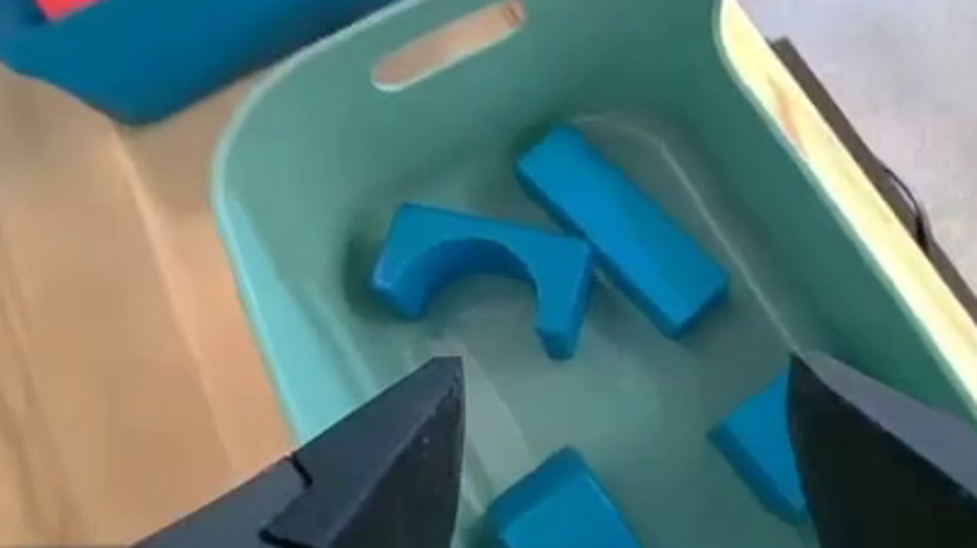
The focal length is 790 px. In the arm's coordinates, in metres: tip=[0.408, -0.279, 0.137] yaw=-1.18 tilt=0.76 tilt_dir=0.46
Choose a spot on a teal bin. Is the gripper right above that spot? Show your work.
Teal bin: pixel (473, 178)
Where the gripper would land: (622, 496)
Offset right in the image ≈ -0.049 m
Offset up in the image ≈ 0.104 m
Image right, in the arm's axes = (cos(yaw), sin(yaw)) = (cos(-1.18), sin(-1.18)) = (0.381, -0.925)
Image up, in the arm's axes = (-sin(yaw), cos(yaw)) = (0.925, 0.381)
Move = offset right × image right + offset up × image up = -0.049 × (0.381, -0.925) + 0.104 × (0.925, 0.381) = (0.078, 0.085) m
Goal = tip + move = (0.408, -0.279) + (0.078, 0.085) = (0.486, -0.194) m
Length of the move = √(0.078² + 0.085²) = 0.115 m
Lined up (within 0.02 m)? 0.115 ≥ 0.02, so no
